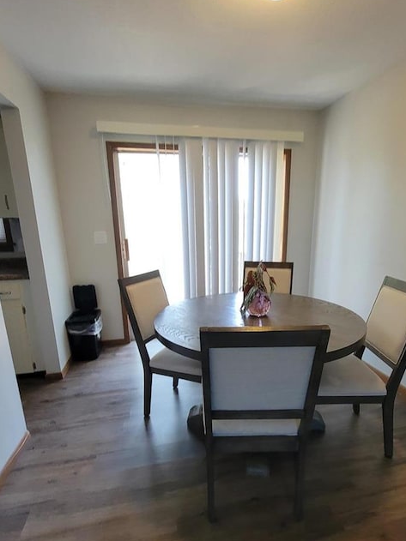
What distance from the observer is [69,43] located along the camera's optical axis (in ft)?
6.92

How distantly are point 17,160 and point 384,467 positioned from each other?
3099 mm

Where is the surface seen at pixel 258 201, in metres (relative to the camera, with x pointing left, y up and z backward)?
(-0.61, 0.72, -3.27)

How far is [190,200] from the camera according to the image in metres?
3.19

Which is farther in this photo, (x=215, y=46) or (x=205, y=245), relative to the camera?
(x=205, y=245)

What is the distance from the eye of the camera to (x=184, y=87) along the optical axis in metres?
2.74

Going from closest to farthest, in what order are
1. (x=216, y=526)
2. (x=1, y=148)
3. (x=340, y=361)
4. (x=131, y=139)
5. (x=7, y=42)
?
(x=216, y=526) → (x=340, y=361) → (x=7, y=42) → (x=1, y=148) → (x=131, y=139)

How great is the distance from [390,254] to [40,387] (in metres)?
3.05

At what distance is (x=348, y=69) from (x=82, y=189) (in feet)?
8.15

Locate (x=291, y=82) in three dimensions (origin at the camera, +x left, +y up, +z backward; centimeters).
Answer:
(-74, 153, -262)

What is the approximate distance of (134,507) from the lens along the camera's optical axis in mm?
1346

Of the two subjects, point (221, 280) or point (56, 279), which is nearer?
point (56, 279)

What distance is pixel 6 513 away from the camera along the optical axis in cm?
136

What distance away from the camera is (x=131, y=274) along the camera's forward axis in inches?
132

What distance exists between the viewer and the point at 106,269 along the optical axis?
10.5ft

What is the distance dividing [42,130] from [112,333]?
200cm

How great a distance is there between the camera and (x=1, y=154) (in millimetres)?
2632

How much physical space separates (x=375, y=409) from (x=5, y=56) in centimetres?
345

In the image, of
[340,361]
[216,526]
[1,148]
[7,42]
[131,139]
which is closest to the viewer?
[216,526]

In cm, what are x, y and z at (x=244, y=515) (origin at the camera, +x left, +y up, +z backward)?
(-19, -115, -127)

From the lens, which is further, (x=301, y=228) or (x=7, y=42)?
(x=301, y=228)

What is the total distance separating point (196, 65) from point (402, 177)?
1736mm

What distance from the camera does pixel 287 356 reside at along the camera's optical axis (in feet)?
3.51
